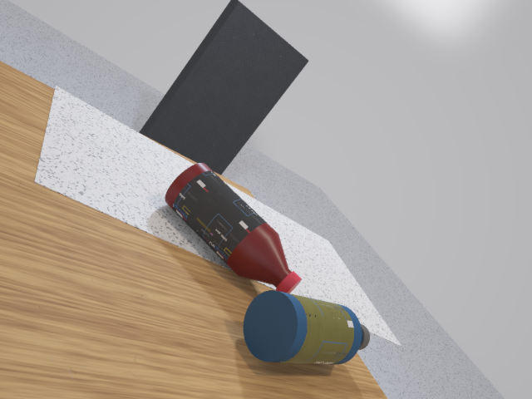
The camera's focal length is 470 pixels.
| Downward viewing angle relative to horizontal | 14 deg |
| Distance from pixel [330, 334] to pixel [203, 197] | 207 millimetres |
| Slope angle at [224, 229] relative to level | 81 deg |
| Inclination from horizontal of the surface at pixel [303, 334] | 55 deg |
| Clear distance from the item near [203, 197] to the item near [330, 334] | 22 millimetres |
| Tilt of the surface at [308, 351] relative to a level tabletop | 83 deg |
